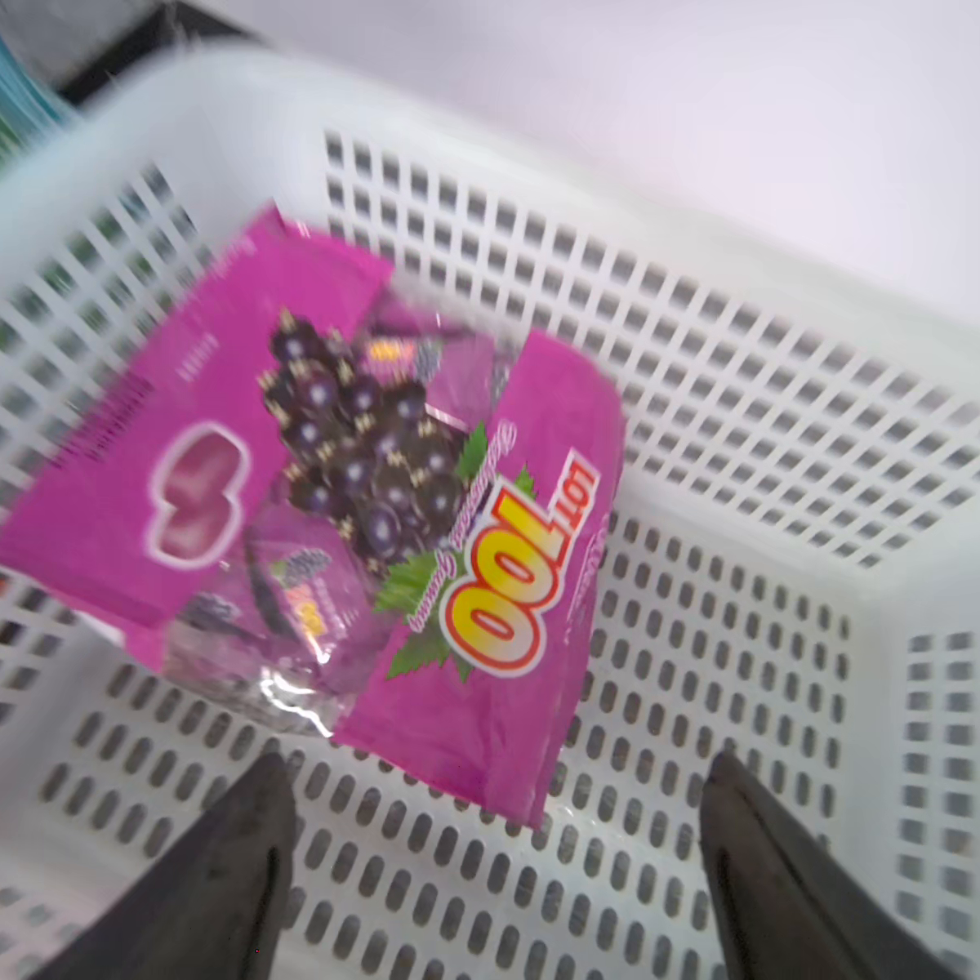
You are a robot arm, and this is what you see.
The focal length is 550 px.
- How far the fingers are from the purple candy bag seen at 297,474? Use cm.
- Distance is 10.0 centimetres.
